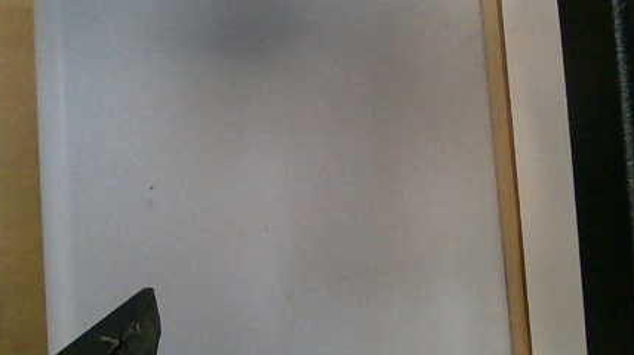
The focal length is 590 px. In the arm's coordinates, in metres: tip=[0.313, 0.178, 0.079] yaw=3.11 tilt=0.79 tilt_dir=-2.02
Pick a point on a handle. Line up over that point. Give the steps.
Handle: at (631, 256)
Going straight down, the gripper lands at: (220, 288)
Offset right in the picture ≈ 0.027 m
Offset up in the picture ≈ 0.009 m
Picture right, in the arm's axes = (cos(yaw), sin(yaw)) = (cos(3.11), sin(3.11)) = (-1.000, 0.032)
Picture up, in the arm's axes = (-sin(yaw), cos(yaw)) = (-0.032, -1.000)
Move = offset right × picture right + offset up × picture up = 0.027 × (-1.000, 0.032) + 0.009 × (-0.032, -1.000) = (-0.027, -0.008) m
Goal = tip + move = (0.313, 0.178) + (-0.027, -0.008) = (0.286, 0.170) m
Length of the move = √((-0.027)² + (-0.008)²) = 0.028 m
Lined up already (within 0.02 m)? 0.028 ≥ 0.02, so no
